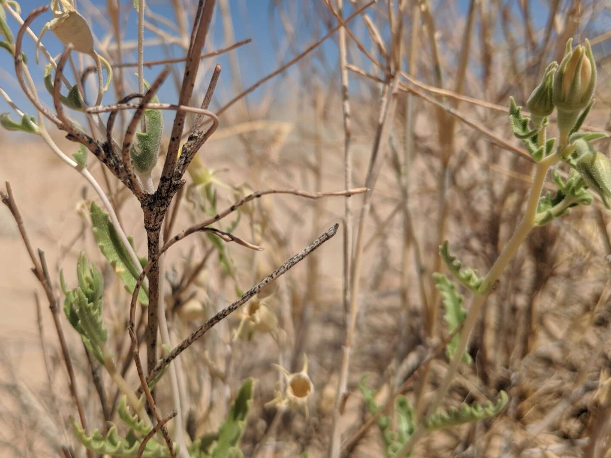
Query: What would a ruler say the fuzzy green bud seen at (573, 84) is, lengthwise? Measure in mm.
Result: 18 millimetres
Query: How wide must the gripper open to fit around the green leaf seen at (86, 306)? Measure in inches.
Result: 0.4 inches
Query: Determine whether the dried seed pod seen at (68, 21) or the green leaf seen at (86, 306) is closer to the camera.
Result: The dried seed pod
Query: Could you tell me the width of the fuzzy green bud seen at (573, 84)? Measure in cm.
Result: 0.9 centimetres
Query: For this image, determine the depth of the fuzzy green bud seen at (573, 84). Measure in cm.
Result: 13.3 centimetres
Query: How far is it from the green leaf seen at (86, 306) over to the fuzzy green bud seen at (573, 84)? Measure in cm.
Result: 11.9 centimetres
